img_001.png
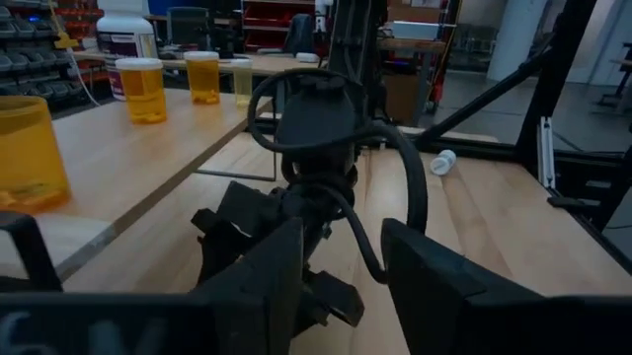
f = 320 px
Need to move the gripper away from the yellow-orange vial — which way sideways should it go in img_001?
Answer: Right.
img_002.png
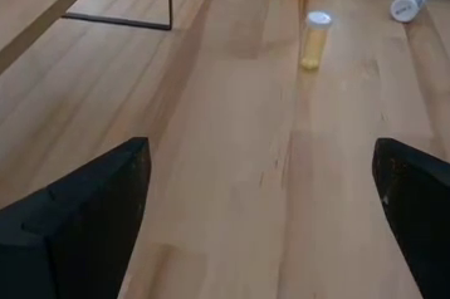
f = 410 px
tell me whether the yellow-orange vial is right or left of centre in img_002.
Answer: Right.
